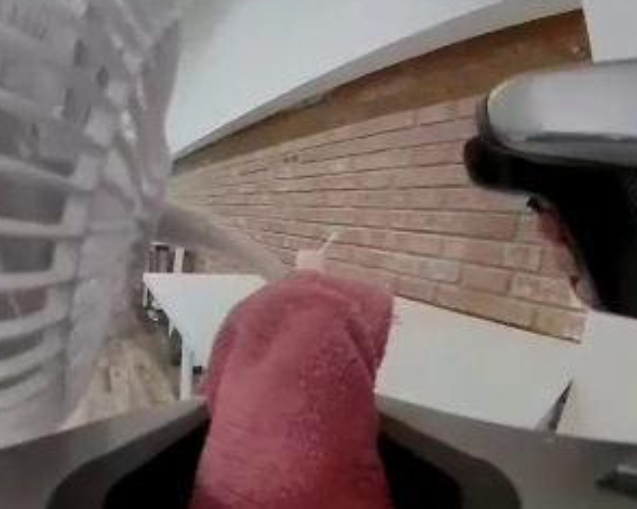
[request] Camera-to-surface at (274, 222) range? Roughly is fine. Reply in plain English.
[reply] The surface at (274, 222) is at a depth of 55 inches.
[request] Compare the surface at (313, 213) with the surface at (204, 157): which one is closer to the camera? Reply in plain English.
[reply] Of the surface at (313, 213) and the surface at (204, 157), nearest the camera position is the surface at (313, 213).
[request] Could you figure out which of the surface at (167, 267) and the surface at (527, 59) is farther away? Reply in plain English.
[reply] For the surface at (167, 267) versus the surface at (527, 59), the deeper object is the surface at (167, 267).
